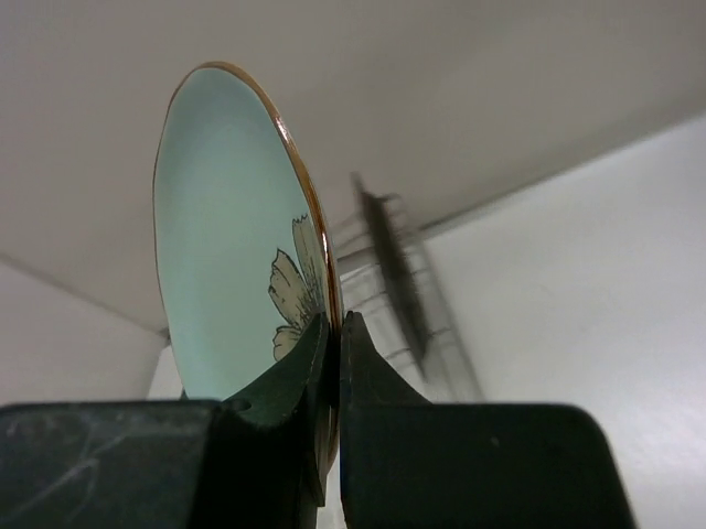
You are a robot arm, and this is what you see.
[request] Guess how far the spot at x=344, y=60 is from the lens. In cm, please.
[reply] 50.1 centimeters
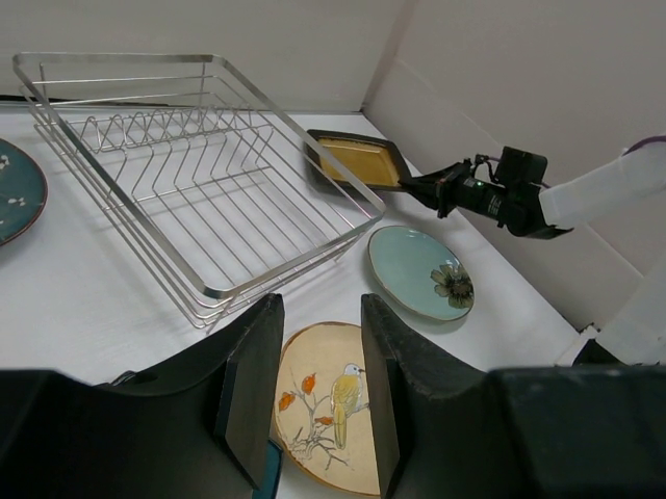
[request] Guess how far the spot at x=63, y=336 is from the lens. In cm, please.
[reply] 39.0 centimeters
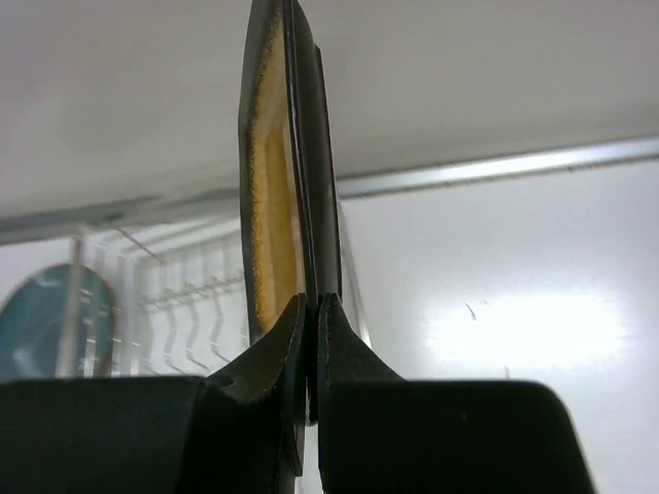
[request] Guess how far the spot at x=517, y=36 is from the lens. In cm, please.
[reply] 34.9 centimeters
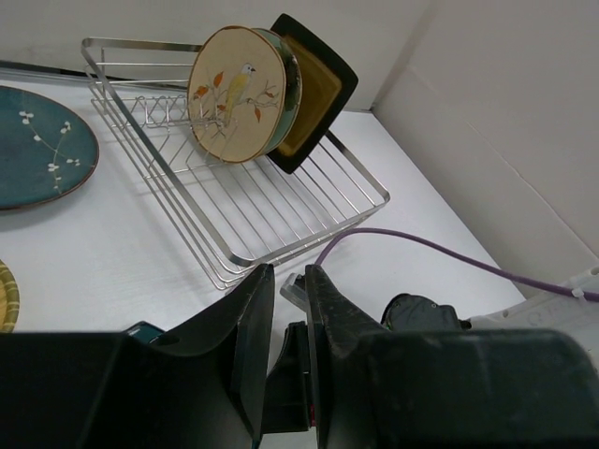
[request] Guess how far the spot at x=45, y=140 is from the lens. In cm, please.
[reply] 47.5 centimeters
